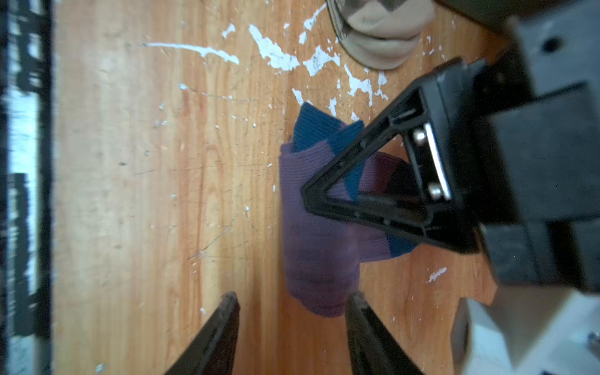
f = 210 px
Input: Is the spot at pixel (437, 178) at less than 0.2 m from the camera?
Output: Yes.
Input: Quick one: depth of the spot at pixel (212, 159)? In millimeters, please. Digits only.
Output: 132
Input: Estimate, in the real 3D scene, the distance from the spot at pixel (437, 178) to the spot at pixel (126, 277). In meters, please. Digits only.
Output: 0.161
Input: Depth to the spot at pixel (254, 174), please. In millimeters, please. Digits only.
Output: 142
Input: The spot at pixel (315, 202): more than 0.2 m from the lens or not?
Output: No.
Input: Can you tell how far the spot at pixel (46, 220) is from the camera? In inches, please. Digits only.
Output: 4.1
